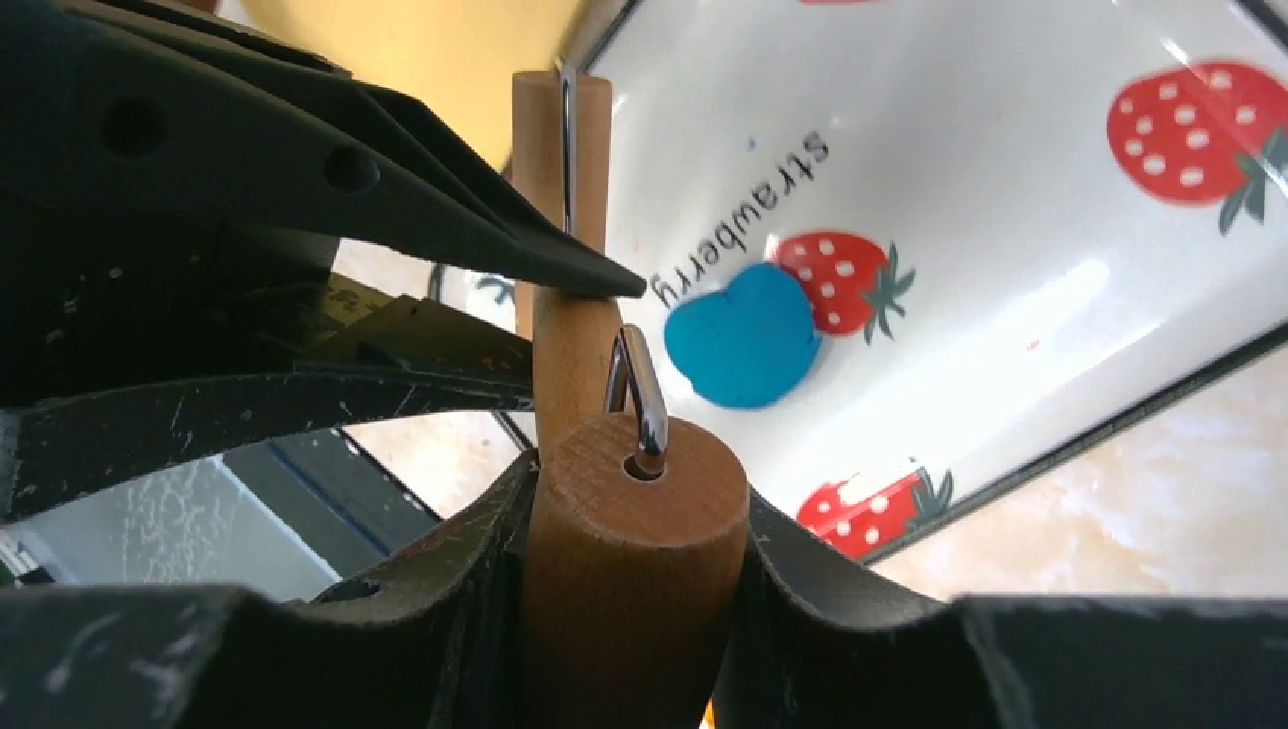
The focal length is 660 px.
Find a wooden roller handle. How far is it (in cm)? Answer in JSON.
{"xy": [570, 325], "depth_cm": 15.0}
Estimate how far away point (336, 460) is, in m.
0.487
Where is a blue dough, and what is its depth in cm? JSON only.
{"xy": [740, 334], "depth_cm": 32.0}
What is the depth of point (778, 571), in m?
0.079
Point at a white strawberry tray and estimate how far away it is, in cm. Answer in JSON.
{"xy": [968, 181], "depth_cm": 26.0}
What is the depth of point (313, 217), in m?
0.108
